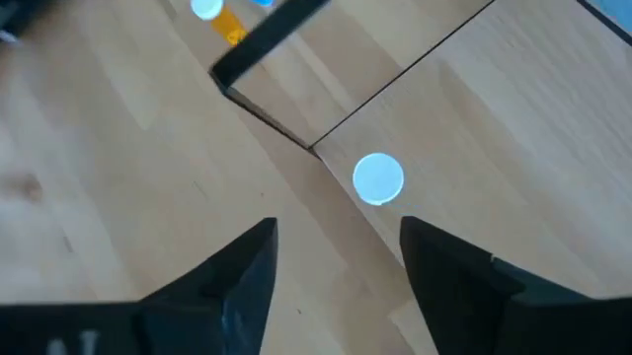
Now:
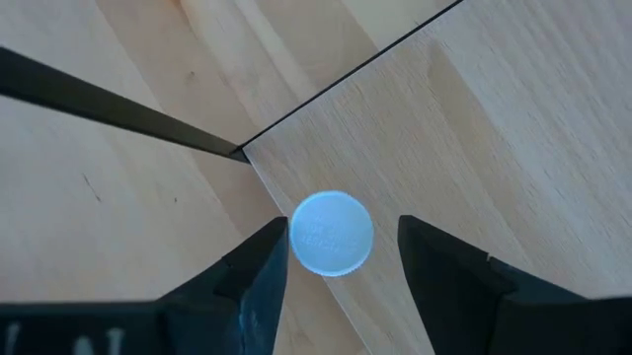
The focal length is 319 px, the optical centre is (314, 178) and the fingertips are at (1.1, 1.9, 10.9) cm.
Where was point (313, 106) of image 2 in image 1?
[358, 114]
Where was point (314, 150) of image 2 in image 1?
[362, 143]
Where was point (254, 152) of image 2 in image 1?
[321, 149]
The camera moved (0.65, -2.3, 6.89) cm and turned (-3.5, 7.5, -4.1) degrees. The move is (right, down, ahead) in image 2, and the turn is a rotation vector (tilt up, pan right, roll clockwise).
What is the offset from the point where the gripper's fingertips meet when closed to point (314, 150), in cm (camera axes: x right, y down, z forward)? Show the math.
Match in image 1: (362, 143)
Lens distortion: small
With the camera's turn undone = (362, 143) rotated by (3.5, -7.5, 4.1) degrees = (323, 126)
Shift in y = 126 - 150 = -24 px
Pixels from centre = 126 - 178 = -52 px
Depth = (focal length * move down - pixels from centre * move ahead) / shift = (319 * (-2.3) - (-52) * 6.89) / (-24) = (-733.7 - (-358.28)) / (-24) = -375.42 / (-24) = 15.6 cm
Right of the camera = (x - centre x) * depth / focal length = (314 - 314) * 15.6 / 319 = 0.0 cm
Down from the camera = (y - centre y) * depth / focal length = (150 - 178) * 15.6 / 319 = -1.4 cm
From the fingertips = (right, down, depth) - fingertips = (0.0, -1.4, 15.6) - (1.1, 1.9, 10.9) = (-1.1, -3.3, 4.7) cm
Would the fingertips close on that exact spot? no
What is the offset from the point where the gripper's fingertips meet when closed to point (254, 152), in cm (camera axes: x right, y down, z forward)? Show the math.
Match in image 1: (321, 149)
Lens distortion: small
With the camera's turn undone = (321, 149) rotated by (3.5, -7.5, 4.1) degrees = (282, 128)
Shift in x = 282 - 254 = 28 px
Pixels from centre = 282 - 314 = -32 px
Depth = (focal length * move right - pixels from centre * move ahead) / shift = (319 * 0.65 - (-32) * 6.89) / 28 = (207.35 - (-220.48)) / 28 = 427.83 / 28 = 15.3 cm
Right of the camera = (x - centre x) * depth / focal length = (254 - 314) * 15.3 / 319 = -2.9 cm
Down from the camera = (y - centre y) * depth / focal length = (152 - 178) * 15.3 / 319 = -1.2 cm
From the fingertips = (right, down, depth) - fingertips = (-2.9, -1.2, 15.3) - (1.1, 1.9, 10.9) = (-4.0, -3.1, 4.4) cm
Would the fingertips close on that exact spot? no
